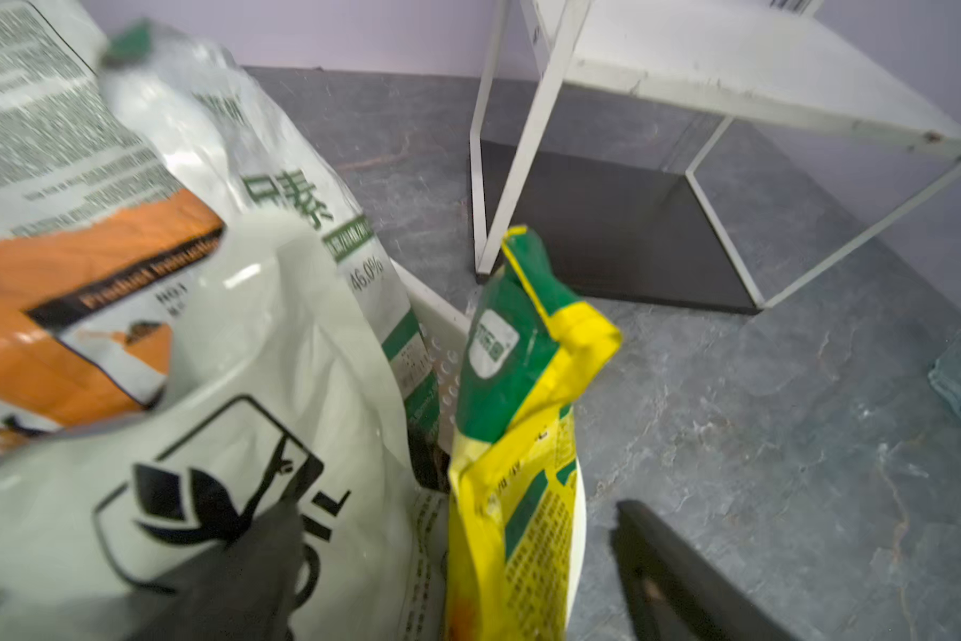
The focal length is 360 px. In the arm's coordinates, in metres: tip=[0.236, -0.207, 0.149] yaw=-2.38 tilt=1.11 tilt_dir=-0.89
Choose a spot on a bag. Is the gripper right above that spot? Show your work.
Bag: pixel (176, 87)
Spot straight below the gripper: (410, 562)
Offset right in the picture ≈ -0.086 m
Offset up in the picture ≈ 0.088 m
Picture right, in the arm's axes = (cos(yaw), sin(yaw)) = (cos(-2.38), sin(-2.38)) = (-0.724, -0.690)
Picture up, in the arm's axes = (-sin(yaw), cos(yaw)) = (0.690, -0.724)
Move = offset right × picture right + offset up × picture up = -0.086 × (-0.724, -0.690) + 0.088 × (0.690, -0.724) = (0.123, -0.004) m
Goal = tip + move = (0.236, -0.207) + (0.123, -0.004) = (0.359, -0.211) m
Distance to move = √(0.123² + (-0.004)²) = 0.123 m
Lined up (within 0.02 m)? 0.123 ≥ 0.02, so no
